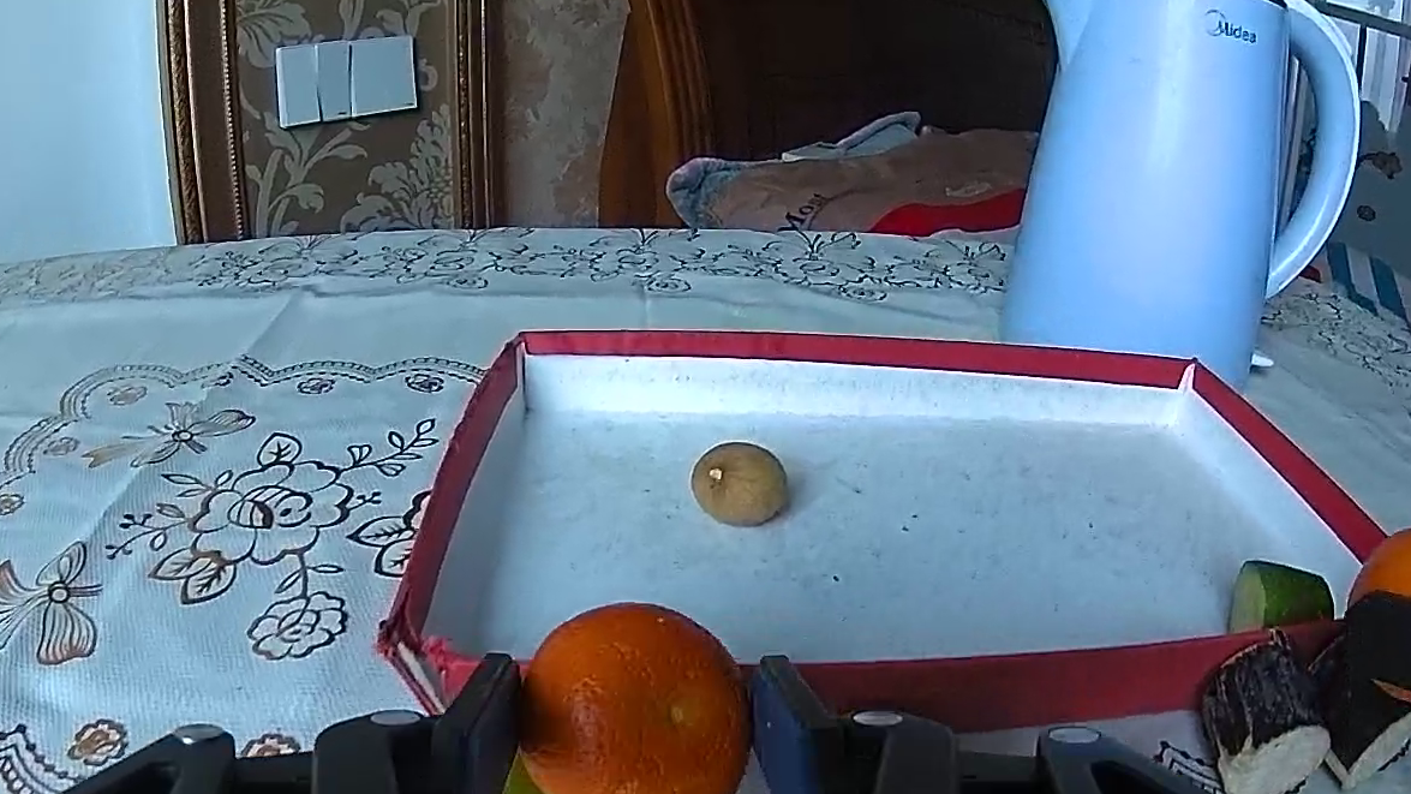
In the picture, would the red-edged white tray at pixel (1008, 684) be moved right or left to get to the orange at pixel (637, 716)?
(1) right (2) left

2

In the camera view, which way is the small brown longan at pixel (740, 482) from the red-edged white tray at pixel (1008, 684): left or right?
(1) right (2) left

2

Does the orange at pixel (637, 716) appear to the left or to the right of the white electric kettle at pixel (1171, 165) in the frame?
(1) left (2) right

1

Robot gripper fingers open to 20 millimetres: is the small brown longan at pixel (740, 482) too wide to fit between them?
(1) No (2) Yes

2

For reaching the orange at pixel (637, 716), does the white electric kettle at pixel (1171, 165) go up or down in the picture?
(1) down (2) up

1

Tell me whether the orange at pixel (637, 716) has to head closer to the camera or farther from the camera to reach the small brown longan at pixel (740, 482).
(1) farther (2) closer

1

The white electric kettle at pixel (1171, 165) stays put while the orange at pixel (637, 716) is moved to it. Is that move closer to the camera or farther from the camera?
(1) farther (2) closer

1

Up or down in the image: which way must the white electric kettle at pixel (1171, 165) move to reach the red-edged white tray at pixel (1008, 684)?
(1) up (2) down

2

